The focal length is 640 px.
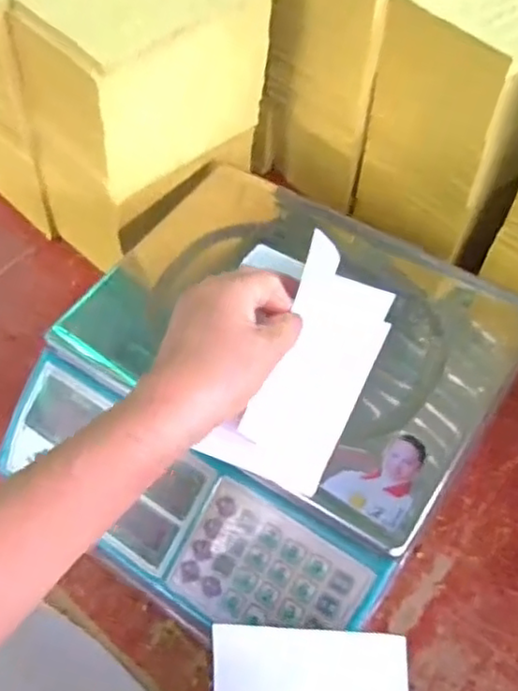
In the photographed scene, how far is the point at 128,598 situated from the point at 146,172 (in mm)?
338

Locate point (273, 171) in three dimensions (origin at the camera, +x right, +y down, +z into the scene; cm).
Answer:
(1.5, -18.6, 70.7)

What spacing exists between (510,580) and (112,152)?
0.436m

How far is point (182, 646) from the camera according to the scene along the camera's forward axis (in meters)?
0.434

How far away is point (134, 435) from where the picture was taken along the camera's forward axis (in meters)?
0.321

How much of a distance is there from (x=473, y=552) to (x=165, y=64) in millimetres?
426

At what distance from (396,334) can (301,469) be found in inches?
5.07

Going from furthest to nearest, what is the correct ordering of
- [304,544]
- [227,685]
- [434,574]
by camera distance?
[434,574], [304,544], [227,685]

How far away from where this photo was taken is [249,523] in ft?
1.366

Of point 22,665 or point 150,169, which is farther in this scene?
point 22,665

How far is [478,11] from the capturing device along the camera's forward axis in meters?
0.468

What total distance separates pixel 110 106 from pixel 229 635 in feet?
1.203

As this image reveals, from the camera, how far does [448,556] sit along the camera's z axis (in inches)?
18.43

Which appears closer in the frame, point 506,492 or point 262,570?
point 262,570

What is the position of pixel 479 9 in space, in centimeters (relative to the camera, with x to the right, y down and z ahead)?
(15.5, -23.5, 46.9)

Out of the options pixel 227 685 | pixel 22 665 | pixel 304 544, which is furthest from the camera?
pixel 22 665

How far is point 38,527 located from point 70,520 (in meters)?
0.015

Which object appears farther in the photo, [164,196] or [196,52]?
[164,196]

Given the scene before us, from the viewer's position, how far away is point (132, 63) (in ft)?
1.520

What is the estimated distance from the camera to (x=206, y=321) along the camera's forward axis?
34.4 centimetres

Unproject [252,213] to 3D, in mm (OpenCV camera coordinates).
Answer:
(-5, -111, 554)

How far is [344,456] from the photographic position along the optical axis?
16.08 inches

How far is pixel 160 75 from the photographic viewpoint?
48.5 cm
